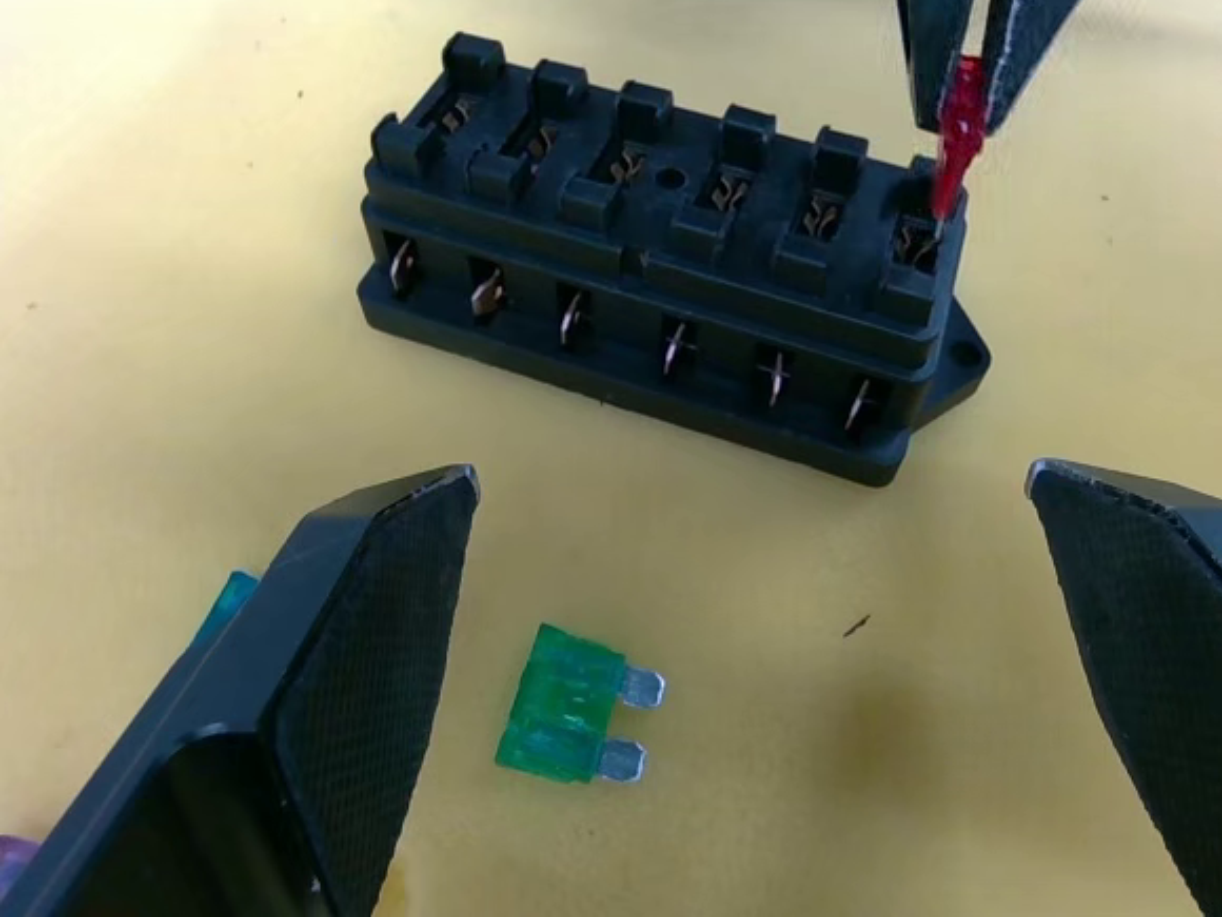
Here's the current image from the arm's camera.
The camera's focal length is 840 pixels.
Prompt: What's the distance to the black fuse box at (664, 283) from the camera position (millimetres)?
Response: 127 millimetres

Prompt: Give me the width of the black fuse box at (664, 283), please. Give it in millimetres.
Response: 51 millimetres

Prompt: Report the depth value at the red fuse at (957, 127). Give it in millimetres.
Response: 102 millimetres

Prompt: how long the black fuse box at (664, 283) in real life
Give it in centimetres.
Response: 10.5 centimetres

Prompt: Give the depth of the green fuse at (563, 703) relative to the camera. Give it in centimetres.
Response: 10.6 centimetres

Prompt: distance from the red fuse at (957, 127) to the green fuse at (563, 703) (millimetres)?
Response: 88 millimetres

